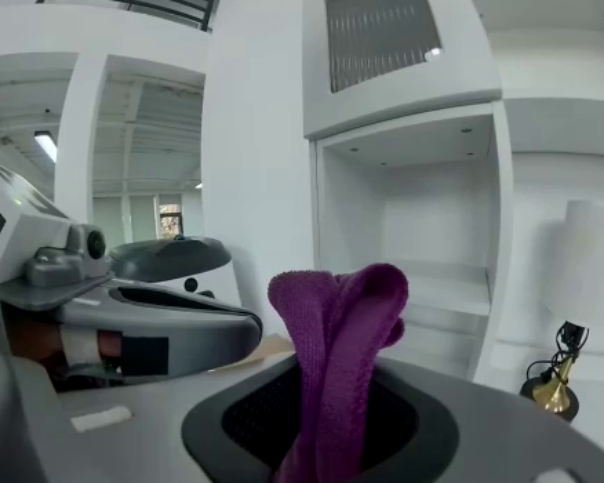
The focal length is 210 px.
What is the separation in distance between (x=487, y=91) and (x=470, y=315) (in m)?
0.455

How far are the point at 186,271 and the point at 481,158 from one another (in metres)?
0.919

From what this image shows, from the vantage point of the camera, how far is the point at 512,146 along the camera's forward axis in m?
0.257

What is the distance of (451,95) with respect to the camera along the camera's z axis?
17.6 cm

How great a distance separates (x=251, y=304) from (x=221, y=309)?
3.456 feet

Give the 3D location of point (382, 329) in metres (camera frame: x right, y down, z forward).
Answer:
(0.034, 0.038, 0.081)

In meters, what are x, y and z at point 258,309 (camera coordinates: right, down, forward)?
(-0.232, 0.355, 1.060)

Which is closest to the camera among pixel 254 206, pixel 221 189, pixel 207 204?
pixel 254 206

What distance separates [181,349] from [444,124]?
340 mm

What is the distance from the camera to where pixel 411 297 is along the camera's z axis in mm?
257

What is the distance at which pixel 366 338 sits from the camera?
7.7 centimetres

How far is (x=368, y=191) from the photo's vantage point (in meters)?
0.454

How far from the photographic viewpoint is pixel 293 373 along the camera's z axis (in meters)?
0.081

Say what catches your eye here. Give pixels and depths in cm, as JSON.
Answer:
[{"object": "cloth", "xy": [333, 385], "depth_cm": 6.9}]

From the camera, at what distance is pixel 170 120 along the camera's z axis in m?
2.290

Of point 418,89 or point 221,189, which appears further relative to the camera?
point 221,189

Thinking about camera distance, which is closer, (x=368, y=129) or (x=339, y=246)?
(x=368, y=129)

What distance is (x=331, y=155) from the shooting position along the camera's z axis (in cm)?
35.4
